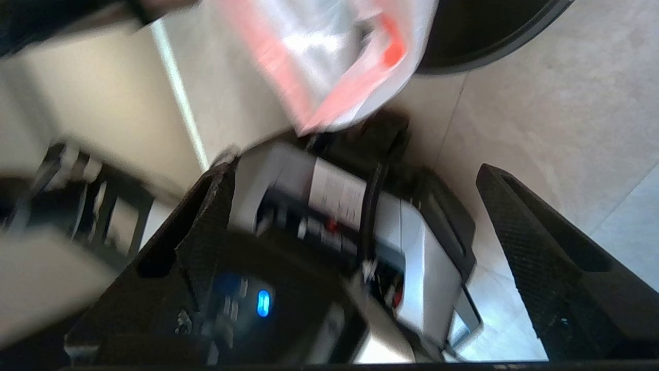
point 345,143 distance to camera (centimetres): 52.6
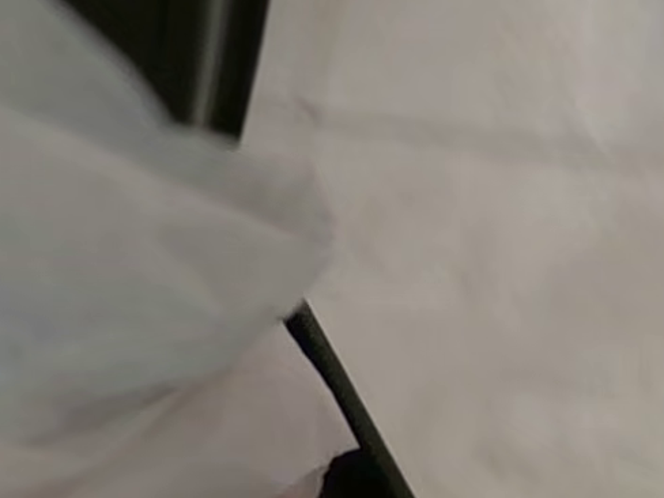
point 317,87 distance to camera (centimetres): 32.2
